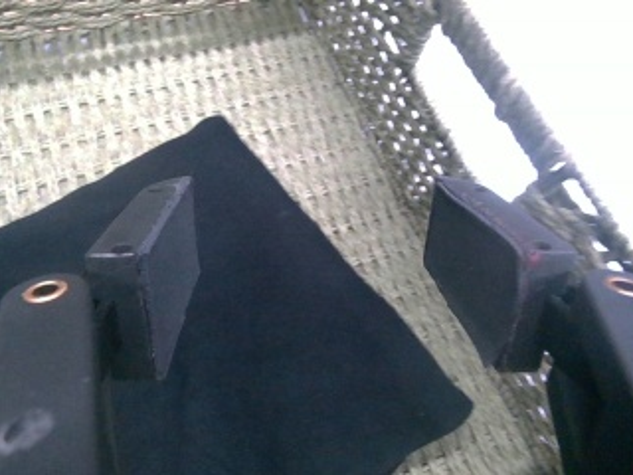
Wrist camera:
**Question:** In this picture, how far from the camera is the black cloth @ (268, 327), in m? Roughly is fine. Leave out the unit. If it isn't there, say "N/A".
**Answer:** 0.21

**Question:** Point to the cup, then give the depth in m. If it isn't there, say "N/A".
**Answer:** N/A

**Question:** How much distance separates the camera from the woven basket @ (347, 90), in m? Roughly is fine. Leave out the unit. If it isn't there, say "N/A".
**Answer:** 0.28

